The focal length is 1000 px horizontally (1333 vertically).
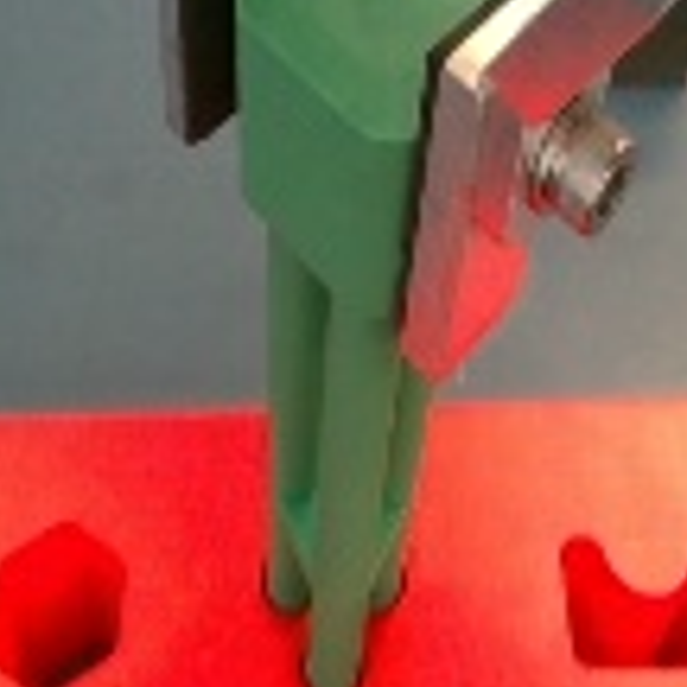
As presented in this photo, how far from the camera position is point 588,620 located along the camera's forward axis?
25.4cm

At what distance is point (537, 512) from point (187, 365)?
0.445 feet

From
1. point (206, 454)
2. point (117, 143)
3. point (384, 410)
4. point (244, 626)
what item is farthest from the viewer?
point (117, 143)

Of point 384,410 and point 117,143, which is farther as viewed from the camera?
point 117,143

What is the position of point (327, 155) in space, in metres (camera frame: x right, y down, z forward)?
(-0.002, -0.017, 0.125)

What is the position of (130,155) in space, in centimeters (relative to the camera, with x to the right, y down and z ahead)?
(-8.4, -5.5, 38.6)

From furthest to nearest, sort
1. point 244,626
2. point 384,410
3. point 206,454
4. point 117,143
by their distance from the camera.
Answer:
point 117,143
point 206,454
point 244,626
point 384,410

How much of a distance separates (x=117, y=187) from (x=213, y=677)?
7.53 inches

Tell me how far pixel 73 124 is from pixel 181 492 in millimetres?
186

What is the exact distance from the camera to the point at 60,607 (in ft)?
0.851

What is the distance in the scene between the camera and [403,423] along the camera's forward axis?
0.593 ft

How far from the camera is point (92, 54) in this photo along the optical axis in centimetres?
41.8

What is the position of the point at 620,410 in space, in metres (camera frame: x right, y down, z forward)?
(0.071, 0.013, 0.262)

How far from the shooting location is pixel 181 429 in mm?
260

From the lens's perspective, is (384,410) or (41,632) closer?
(384,410)

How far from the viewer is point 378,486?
6.80 inches

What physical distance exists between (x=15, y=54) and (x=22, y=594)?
230 mm

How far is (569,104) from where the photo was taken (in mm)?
113

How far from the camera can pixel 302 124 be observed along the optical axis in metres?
0.126

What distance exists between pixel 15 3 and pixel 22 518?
249 mm

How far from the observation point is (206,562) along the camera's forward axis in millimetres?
241

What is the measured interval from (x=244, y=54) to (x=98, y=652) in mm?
180
